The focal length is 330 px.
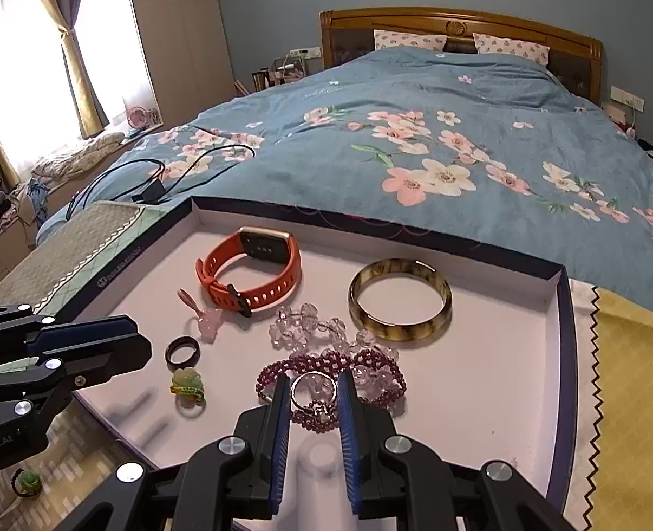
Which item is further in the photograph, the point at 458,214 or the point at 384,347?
the point at 458,214

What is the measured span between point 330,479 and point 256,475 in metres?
0.070

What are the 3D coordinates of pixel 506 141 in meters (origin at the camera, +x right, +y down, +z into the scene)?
(0.425, -0.303, 0.669)

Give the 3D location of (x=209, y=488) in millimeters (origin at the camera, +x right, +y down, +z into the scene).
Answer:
(-25, 48, 57)

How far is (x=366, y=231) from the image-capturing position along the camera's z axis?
0.221 m

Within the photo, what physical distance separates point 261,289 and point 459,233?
26.7 centimetres

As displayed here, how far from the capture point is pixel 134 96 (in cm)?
200.3

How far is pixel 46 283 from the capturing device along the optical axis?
0.863 ft

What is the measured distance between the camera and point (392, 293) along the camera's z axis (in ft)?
0.660

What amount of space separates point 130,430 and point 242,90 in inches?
115.77

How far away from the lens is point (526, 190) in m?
0.464

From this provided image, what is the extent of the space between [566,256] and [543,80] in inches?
57.85

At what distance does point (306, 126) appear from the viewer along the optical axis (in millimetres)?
657

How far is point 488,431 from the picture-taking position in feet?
0.421

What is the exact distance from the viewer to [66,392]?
0.093m

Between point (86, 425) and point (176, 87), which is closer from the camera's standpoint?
point (86, 425)

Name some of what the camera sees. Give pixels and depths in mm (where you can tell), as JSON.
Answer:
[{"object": "tray", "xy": [500, 414], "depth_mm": 133}, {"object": "green ring", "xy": [27, 481]}, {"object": "green-yellow ring", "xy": [187, 387]}, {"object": "purple bracelet", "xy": [389, 370]}]

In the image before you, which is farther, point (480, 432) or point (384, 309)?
point (384, 309)
